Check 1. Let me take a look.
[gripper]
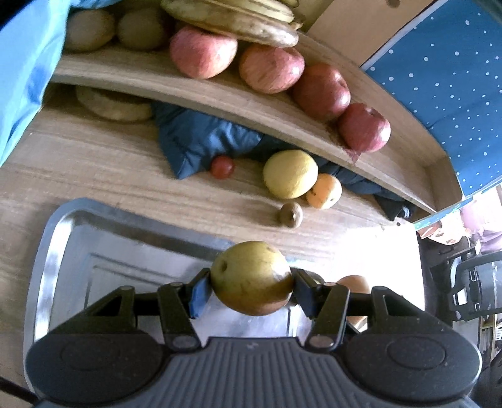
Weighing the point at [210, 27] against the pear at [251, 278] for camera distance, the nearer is the pear at [251, 278].
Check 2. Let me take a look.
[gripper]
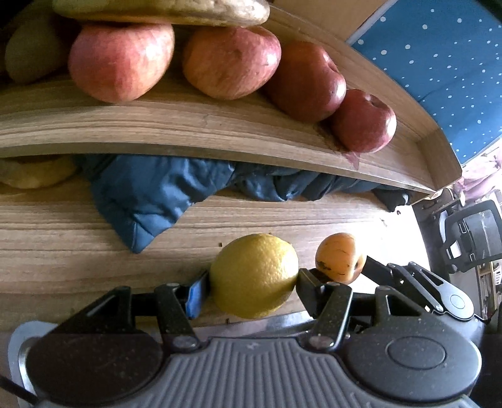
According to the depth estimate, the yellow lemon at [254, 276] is 4.8 in from the camera.
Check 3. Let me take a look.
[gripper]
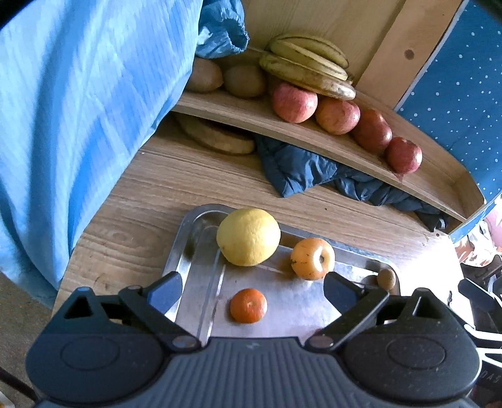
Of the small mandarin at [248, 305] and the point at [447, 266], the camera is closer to the small mandarin at [248, 305].
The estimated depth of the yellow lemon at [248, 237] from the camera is 8.0 in.
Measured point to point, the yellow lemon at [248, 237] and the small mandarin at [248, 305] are 2.4 in apart.
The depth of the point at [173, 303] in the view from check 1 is 2.9 in.
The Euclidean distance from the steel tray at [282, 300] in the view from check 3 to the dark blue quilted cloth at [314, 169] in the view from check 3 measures 7.1 in.
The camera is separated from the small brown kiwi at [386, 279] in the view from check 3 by 10.5 in.
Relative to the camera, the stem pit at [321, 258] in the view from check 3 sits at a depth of 9.0 in.
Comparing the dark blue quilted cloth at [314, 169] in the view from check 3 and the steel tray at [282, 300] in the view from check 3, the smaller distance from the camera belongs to the steel tray.
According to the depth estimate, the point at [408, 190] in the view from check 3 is 13.1 in from the camera.
